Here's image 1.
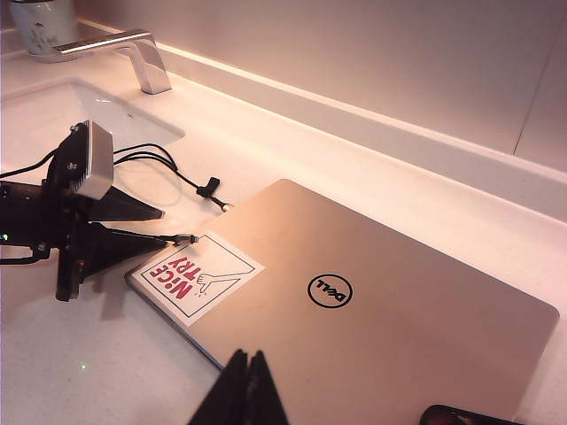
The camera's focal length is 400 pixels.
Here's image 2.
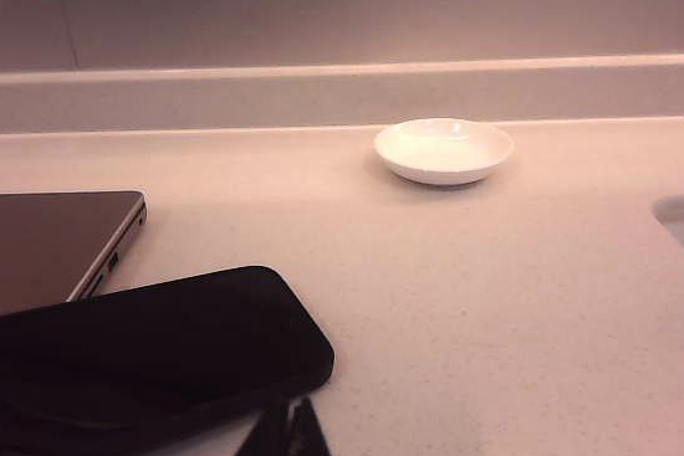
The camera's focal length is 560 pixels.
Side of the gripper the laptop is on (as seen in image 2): left
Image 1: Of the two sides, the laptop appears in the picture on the right.
